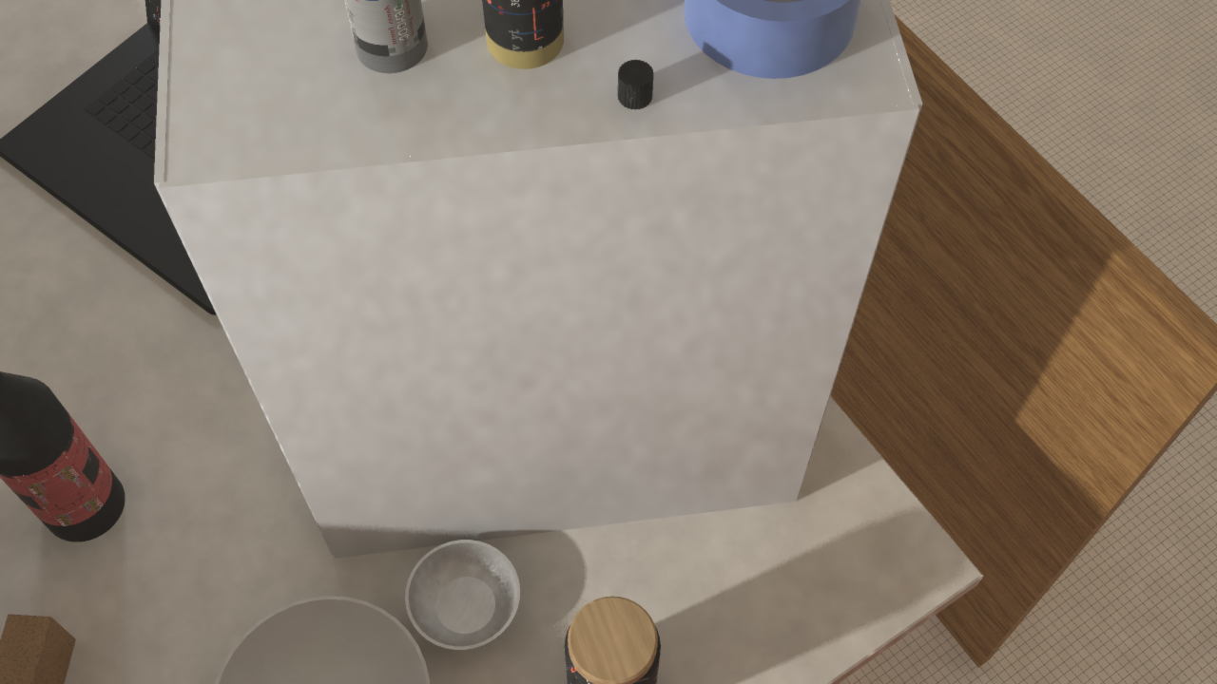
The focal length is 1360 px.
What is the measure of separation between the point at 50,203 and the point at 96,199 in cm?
5.5

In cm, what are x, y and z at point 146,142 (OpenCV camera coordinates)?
(-50.5, -21.8, 148.5)

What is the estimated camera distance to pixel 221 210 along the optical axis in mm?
784

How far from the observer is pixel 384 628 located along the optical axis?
3.889 feet

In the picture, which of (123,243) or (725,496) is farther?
(123,243)

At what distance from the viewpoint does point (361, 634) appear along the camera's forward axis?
3.932 feet

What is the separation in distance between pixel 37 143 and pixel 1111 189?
64.32 inches

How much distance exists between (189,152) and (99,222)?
0.726 metres

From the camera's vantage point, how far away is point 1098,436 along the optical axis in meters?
1.310

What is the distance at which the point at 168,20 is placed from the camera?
0.821m

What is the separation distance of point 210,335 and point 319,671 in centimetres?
37.7

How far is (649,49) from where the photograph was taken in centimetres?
81.1

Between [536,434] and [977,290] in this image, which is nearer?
[536,434]

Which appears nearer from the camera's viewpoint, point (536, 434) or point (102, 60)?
point (536, 434)

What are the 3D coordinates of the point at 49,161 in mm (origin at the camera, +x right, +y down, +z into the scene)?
(-607, -197, 1473)

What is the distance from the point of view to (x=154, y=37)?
5.124 feet

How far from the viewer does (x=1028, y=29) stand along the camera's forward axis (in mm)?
2404

